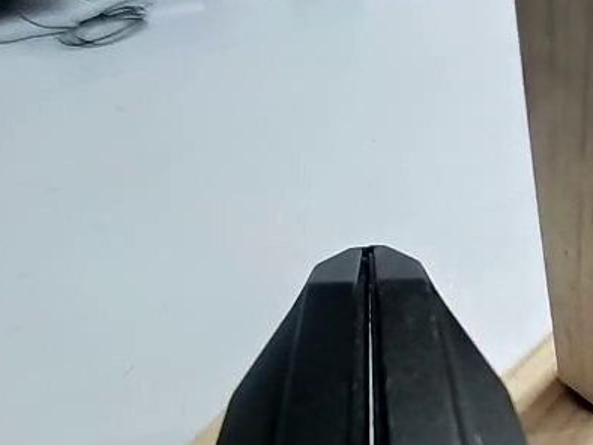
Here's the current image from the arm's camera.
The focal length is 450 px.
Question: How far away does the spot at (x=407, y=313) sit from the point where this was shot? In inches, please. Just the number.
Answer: 2.7

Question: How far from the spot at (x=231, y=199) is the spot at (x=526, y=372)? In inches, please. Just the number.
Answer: 7.4

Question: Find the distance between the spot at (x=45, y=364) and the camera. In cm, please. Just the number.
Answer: 20.2

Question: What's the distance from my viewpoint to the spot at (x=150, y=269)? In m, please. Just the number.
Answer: 0.236

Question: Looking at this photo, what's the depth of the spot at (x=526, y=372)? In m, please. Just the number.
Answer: 0.123

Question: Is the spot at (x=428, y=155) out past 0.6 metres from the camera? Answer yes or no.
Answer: no

